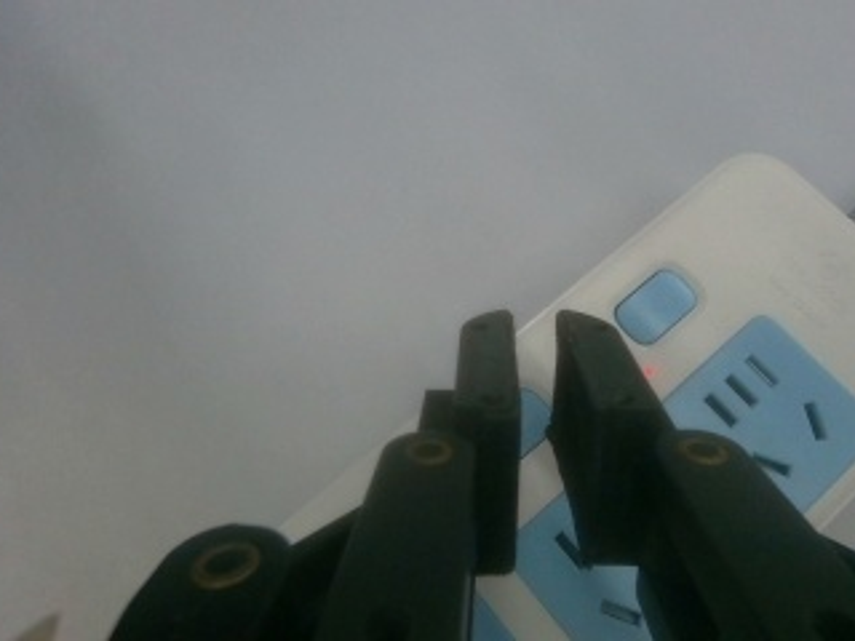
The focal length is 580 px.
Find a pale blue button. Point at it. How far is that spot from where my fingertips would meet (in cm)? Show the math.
Where the fingertips would meet: pixel (528, 364), depth ≈ 11.2 cm
Pale blue button: pixel (655, 305), depth ≈ 12.8 cm
Ahead = object depth − fingertip depth = 12.8 − 11.2 = 1.6 cm
Right of the fingertips ≈ 3.0 cm
Down from the fingertips ≈ -1.2 cm
Total distance = √(ahead² + right² + down²) = √(1.6² + 3.0² + (-1.2)²) = 3.6 cm
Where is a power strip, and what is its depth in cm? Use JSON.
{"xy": [800, 348], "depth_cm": 12.5}
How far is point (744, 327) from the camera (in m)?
0.126
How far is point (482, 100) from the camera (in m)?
0.176
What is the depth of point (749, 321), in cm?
12.7
